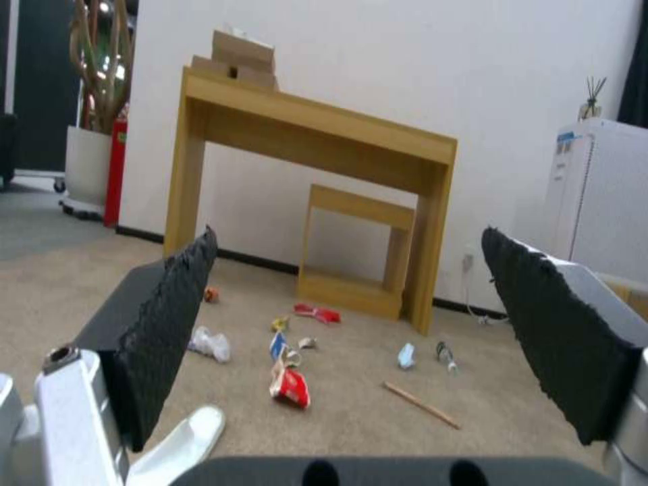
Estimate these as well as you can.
How far is point (111, 217) from where the picture was taken (feet)? Digits only.
Answer: 7.3
farther from camera: the white appliance at (597, 196) or point (207, 438)?
Answer: white appliance at (597, 196)
Estimate depth: point (146, 109). I need it in feet. Digits only.
Answer: 6.9
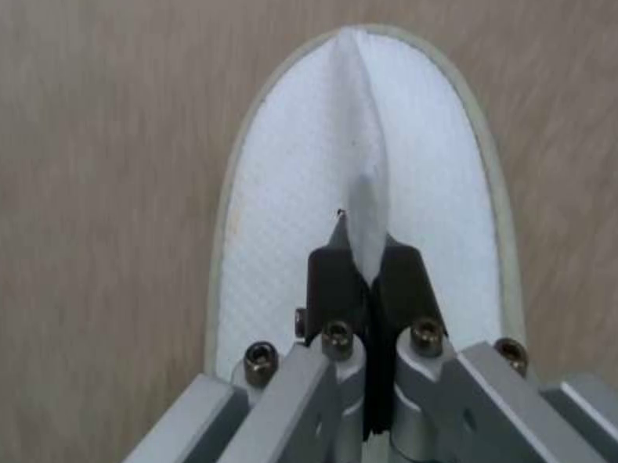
How far is point (12, 339) from where the picture was taken (feet)? Digits only.
Answer: 0.6
farther from camera: point (19, 42) or point (606, 98)?
Answer: point (19, 42)
Estimate depth: point (28, 116). I need it in feet. Digits only.
Answer: 0.8
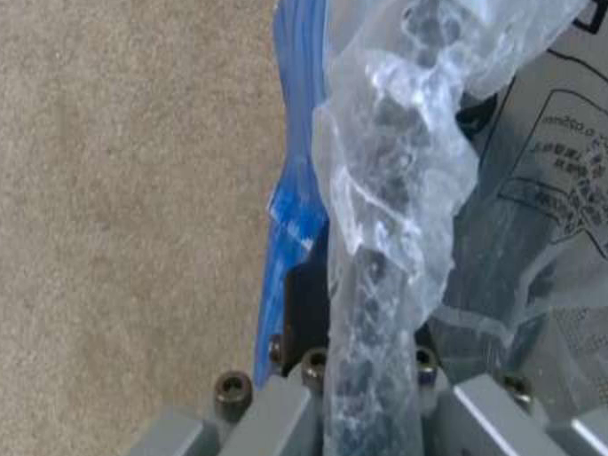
How far is point (27, 154) from where the picture was taken (feet)? Digits only.
Answer: 1.2
Estimate depth: point (54, 211). I need it in feet. Digits only.
Answer: 1.2
